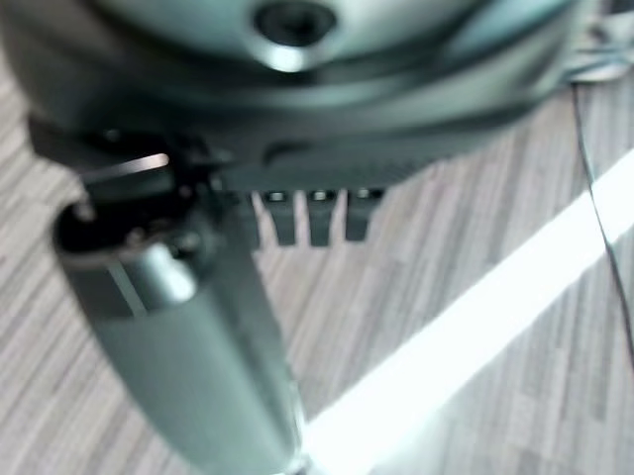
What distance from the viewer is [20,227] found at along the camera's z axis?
2.828 ft

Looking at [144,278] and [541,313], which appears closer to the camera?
[144,278]

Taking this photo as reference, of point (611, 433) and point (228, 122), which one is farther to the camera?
point (611, 433)

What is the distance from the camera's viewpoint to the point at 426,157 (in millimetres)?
61

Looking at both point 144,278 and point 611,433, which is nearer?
point 144,278

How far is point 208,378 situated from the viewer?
0.089m

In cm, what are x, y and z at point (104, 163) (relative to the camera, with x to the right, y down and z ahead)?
(-4.5, -1.8, 6.4)

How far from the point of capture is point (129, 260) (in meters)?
0.067

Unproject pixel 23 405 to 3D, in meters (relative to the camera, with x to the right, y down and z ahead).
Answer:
(-0.665, 0.361, 0.665)

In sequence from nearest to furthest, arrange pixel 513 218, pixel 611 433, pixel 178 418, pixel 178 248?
pixel 178 248 < pixel 178 418 < pixel 611 433 < pixel 513 218

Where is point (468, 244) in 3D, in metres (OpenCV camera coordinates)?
(0.343, -0.004, 0.675)

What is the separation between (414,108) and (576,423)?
71.4cm

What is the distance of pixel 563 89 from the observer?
2.578 ft

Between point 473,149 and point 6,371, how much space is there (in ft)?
3.448

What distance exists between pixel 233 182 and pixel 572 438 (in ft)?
2.351

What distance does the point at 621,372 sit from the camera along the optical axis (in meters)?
0.526

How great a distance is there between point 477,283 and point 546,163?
355 millimetres

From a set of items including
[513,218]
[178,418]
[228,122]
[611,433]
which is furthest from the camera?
[513,218]

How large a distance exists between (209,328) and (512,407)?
25.79 inches

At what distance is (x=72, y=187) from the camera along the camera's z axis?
2.926 ft

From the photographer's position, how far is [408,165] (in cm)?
6.5

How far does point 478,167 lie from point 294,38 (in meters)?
0.821

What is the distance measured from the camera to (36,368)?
692 mm
